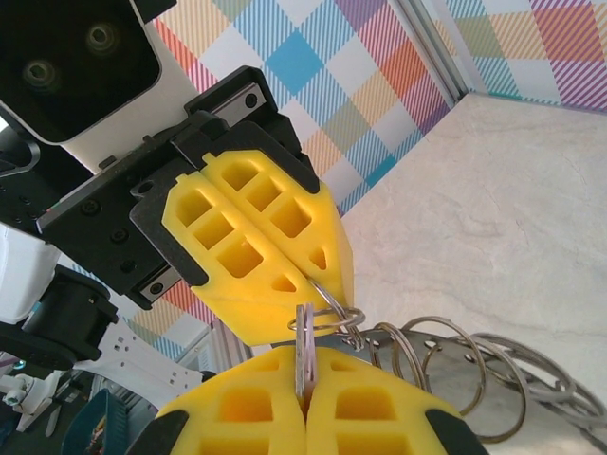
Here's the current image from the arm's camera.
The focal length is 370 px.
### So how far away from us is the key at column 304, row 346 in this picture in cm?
7.6 cm

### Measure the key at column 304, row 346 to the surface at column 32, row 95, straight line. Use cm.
10.1 cm

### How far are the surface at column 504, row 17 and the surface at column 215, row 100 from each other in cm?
64.0 cm

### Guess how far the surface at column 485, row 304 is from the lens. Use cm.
50.0 cm

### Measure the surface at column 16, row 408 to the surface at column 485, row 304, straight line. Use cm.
146.1 cm

